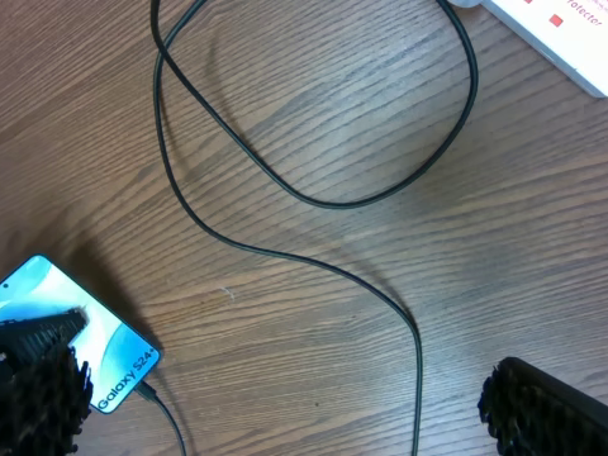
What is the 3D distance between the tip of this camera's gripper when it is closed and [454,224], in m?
0.252

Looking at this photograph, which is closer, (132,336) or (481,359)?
(481,359)

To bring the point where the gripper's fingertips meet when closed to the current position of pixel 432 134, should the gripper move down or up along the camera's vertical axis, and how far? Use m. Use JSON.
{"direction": "up", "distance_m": 0.103}

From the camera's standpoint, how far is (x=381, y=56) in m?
0.297

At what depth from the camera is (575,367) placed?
12.68 inches

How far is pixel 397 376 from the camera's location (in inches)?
14.30

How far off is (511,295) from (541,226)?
5.8cm

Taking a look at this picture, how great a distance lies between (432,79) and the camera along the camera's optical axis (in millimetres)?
293

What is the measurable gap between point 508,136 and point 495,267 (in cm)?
9.9

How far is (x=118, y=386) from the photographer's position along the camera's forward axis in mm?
391

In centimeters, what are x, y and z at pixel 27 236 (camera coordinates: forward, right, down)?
(43.0, -29.5, 0.9)

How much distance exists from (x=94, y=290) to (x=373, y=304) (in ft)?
0.945

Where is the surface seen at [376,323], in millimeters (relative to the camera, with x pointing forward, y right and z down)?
(355, 63, 82)

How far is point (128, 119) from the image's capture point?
0.363 meters

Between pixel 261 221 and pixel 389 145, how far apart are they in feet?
0.407

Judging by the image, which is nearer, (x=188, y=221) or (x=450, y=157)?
(x=450, y=157)

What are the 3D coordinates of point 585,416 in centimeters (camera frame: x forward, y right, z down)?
(6.8, 4.7, 3.1)

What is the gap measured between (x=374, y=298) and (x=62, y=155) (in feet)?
1.059

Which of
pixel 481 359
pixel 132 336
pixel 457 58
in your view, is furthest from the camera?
pixel 132 336

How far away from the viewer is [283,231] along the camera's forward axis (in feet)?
1.160

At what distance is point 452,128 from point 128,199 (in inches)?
11.42

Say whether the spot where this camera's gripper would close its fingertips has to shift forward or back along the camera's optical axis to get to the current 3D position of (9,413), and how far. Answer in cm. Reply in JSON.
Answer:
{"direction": "back", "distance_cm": 2.8}

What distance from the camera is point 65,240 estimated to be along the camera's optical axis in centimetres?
41.8

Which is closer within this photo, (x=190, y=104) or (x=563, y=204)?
(x=563, y=204)

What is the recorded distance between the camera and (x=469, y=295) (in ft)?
1.076

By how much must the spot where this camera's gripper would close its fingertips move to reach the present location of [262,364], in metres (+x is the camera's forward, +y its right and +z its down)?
(0.301, -0.038, 0.097)

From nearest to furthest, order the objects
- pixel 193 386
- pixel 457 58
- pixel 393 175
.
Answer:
pixel 457 58
pixel 393 175
pixel 193 386
